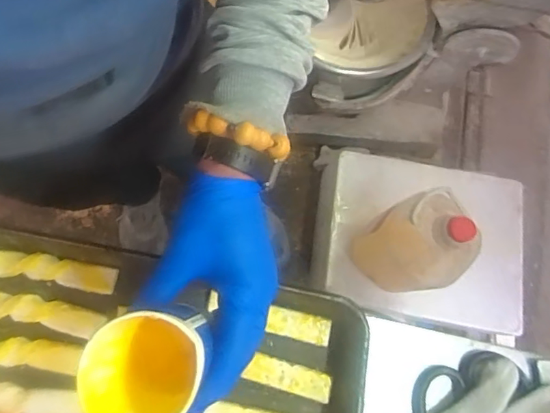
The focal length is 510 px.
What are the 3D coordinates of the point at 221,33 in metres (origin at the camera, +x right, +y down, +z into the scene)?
(-0.038, -0.123, 0.350)

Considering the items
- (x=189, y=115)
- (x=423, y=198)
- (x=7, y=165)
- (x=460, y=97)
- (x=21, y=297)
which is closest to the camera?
(x=189, y=115)

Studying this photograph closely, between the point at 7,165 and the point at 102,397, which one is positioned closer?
the point at 102,397

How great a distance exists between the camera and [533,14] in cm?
84.8

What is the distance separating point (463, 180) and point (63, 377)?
908 mm

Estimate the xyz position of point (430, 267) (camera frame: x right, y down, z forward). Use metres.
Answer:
(0.238, 0.091, 0.859)

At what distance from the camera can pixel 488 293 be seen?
3.715 ft

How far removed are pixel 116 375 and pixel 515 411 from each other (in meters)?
0.38

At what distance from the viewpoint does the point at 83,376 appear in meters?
0.30

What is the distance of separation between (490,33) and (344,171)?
399mm

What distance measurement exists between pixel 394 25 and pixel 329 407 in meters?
0.75

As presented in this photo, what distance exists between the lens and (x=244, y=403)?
491mm

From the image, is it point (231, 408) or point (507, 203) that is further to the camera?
point (507, 203)

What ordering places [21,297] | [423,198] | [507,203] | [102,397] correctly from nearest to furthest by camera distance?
[102,397]
[21,297]
[423,198]
[507,203]

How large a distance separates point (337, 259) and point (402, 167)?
0.24 meters

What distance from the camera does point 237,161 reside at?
0.36 meters

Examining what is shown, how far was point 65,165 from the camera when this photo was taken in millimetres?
556

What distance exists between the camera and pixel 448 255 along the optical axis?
839mm

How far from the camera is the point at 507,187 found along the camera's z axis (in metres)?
1.19

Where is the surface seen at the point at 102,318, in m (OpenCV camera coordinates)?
(-0.167, 0.107, 0.488)

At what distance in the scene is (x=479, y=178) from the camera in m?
1.17

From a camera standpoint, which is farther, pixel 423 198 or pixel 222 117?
pixel 423 198

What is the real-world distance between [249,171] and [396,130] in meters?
0.93
